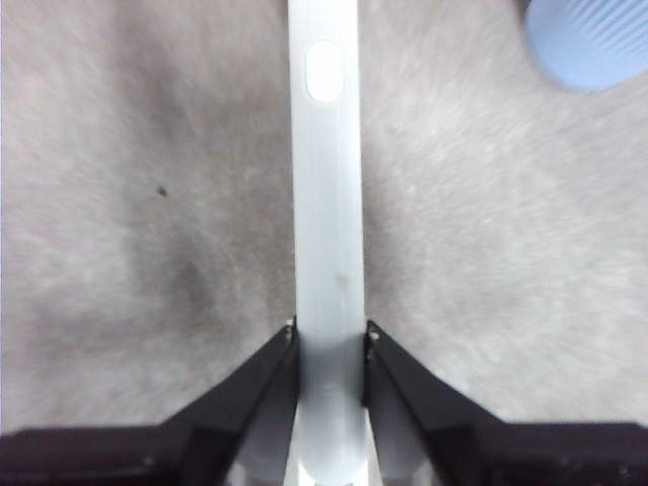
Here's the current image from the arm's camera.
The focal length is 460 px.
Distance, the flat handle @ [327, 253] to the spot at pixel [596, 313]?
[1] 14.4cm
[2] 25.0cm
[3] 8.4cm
[1]
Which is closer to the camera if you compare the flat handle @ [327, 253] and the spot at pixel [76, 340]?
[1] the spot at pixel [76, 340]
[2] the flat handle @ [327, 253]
[2]
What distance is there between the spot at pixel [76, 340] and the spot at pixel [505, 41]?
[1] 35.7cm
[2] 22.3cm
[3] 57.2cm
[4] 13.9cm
[2]
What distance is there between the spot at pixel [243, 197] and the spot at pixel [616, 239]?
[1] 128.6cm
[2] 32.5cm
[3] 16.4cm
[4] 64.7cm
[3]
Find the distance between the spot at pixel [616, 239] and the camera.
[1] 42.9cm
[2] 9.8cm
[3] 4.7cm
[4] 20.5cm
[4]
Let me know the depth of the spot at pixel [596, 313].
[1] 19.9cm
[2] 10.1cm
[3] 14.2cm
[1]
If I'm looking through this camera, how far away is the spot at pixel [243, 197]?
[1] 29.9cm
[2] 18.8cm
[2]
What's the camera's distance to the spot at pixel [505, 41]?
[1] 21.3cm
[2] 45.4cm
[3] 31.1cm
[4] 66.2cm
[1]
